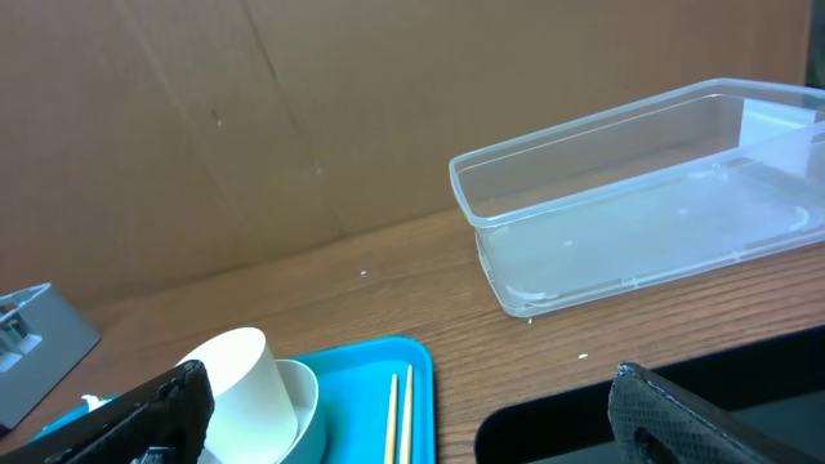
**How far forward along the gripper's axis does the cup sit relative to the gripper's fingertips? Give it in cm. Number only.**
12.6

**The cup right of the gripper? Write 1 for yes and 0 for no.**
0

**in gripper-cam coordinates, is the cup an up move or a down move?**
down

